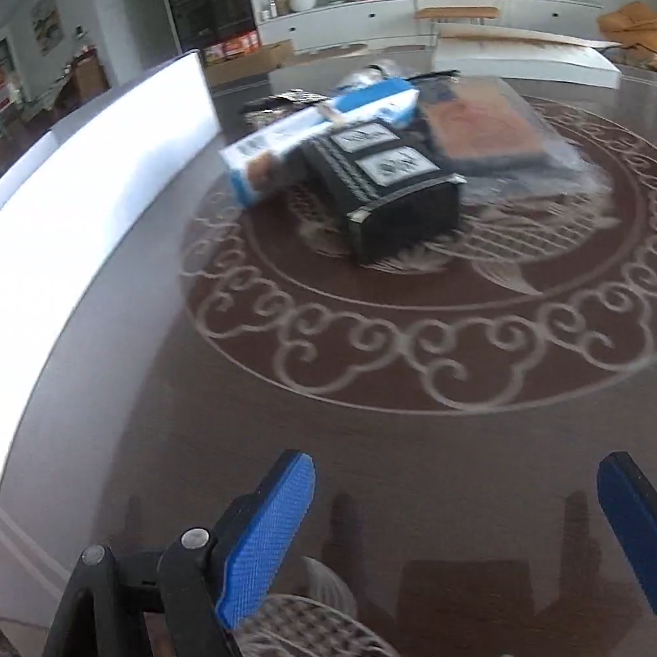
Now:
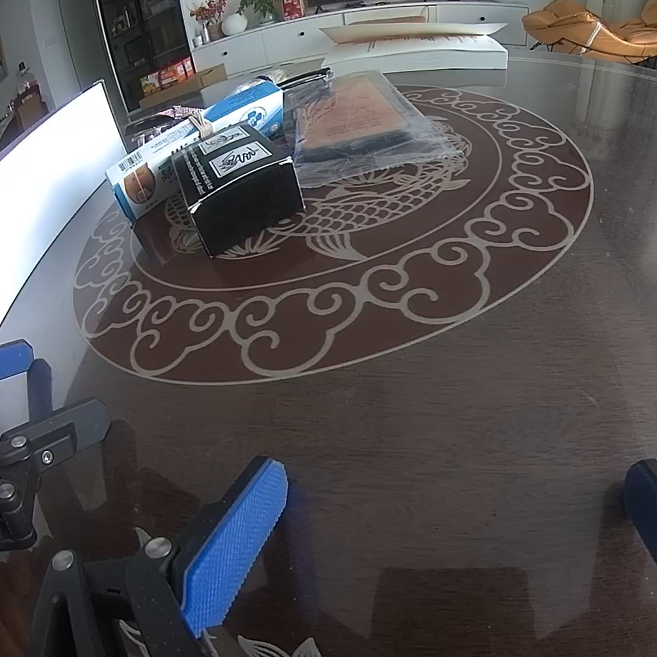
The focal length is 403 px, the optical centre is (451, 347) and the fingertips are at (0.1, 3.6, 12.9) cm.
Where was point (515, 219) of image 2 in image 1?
out of view
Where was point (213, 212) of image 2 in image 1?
[376, 222]
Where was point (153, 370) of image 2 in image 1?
[312, 387]
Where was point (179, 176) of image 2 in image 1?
[306, 168]
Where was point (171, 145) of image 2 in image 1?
[298, 133]
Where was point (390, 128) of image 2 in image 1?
[533, 149]
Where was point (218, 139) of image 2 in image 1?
[357, 136]
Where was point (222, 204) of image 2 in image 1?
[388, 215]
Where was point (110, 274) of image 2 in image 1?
[228, 266]
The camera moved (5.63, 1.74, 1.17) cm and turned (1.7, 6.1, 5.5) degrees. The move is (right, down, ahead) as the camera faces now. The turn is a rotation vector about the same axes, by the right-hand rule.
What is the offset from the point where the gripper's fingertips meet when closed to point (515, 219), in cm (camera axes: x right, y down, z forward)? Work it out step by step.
Same point in image 1: out of view, so can't triangulate
Depth ≈ 18.9 cm
Right of the camera ≈ 3.2 cm
Down from the camera ≈ -6.3 cm
Offset = (right, down, depth) − fingertips = (3.2, -6.3, 18.9) − (0.1, 3.6, 12.9) = (3.1, -9.9, 6.0) cm
If I closed now, would that point be between the fingertips? no
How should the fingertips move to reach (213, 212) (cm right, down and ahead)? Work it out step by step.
Same point in image 1: (376, 222)
Lens distortion: too large to triangulate
Depth ≈ 16.1 cm
Right of the camera ≈ -11.4 cm
Down from the camera ≈ -6.5 cm
Offset = (right, down, depth) − fingertips = (-11.4, -6.5, 16.1) − (0.1, 3.6, 12.9) = (-11.5, -10.1, 3.2) cm
If I closed now, would that point be between the fingertips? no
